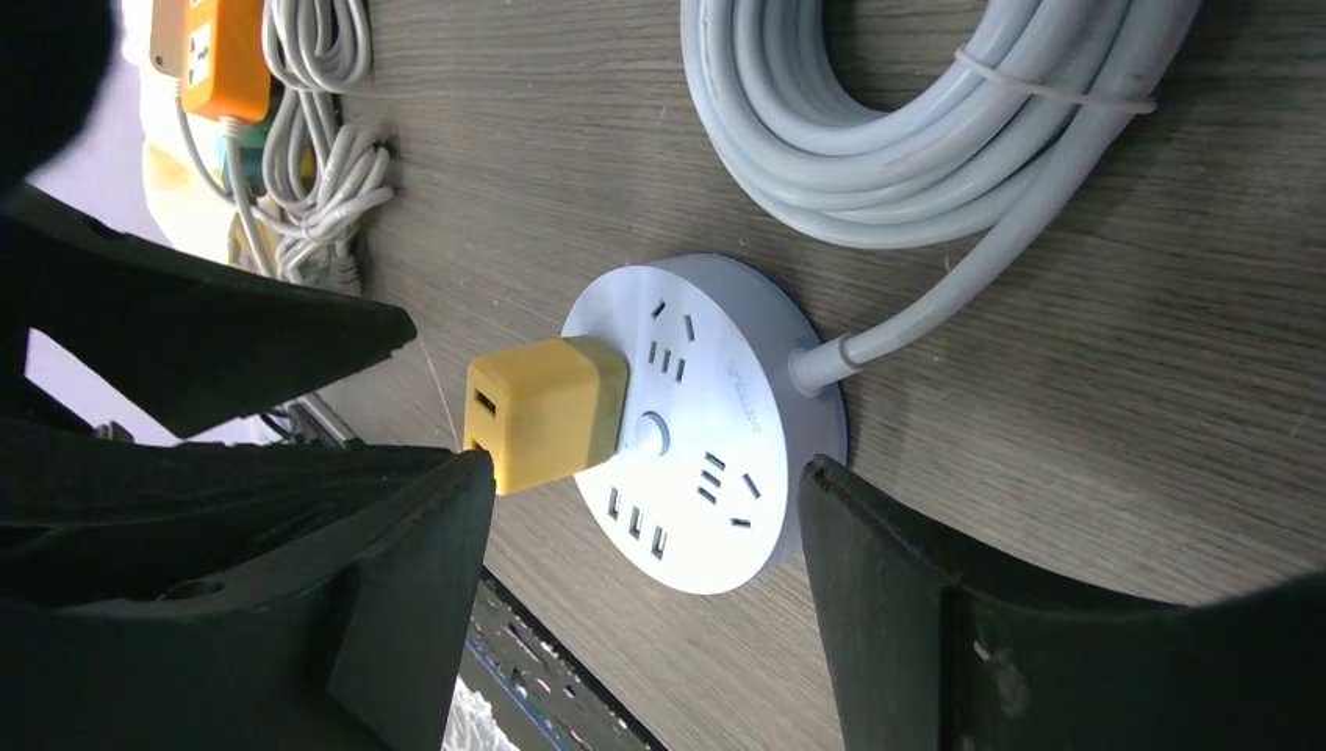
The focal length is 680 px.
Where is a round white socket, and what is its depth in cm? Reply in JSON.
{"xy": [693, 492], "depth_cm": 20.9}
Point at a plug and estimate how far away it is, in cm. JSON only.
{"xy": [544, 390], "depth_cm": 19.7}
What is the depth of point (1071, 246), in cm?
14.4
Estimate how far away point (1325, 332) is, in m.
0.118
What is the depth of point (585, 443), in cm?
21.7
